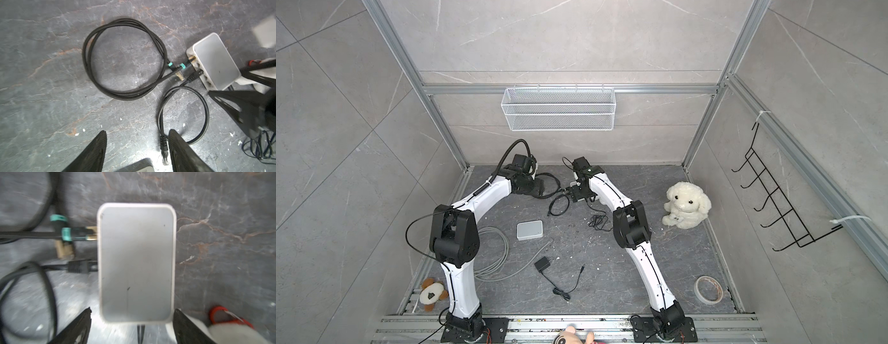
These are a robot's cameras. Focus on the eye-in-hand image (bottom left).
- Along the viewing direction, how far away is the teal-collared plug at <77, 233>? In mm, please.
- 92 millimeters.
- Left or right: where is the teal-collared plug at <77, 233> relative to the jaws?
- Left.
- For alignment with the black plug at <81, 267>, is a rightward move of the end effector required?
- No.
